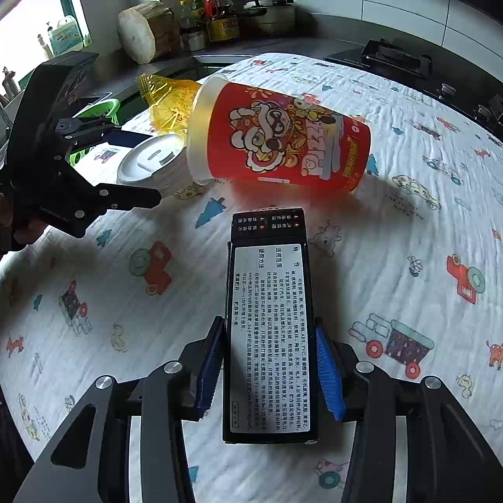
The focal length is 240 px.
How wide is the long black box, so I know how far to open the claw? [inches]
1.7 in
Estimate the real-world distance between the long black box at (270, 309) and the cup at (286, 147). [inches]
3.8 in
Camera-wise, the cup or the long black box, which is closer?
The long black box
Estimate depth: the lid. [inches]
7.1 in
